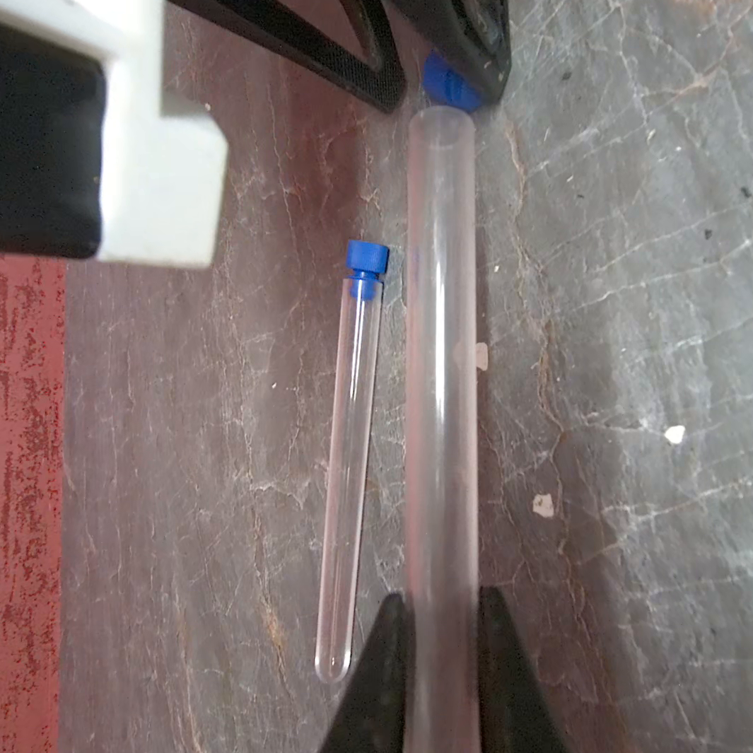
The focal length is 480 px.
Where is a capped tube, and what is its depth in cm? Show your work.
Location: (349, 473)
Edges: (327, 681), (368, 242)
Size in pixels = √((368 − 327)² + (681 − 242)²) = 441 px
Physical size ≈ 16.6 cm
Distance from the camera = focal length × physical size ÷ size in pixels = 480 × 16.6 ÷ 441 = 18.1 cm
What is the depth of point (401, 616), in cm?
8.6
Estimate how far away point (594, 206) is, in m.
0.138
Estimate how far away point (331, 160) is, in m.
0.213
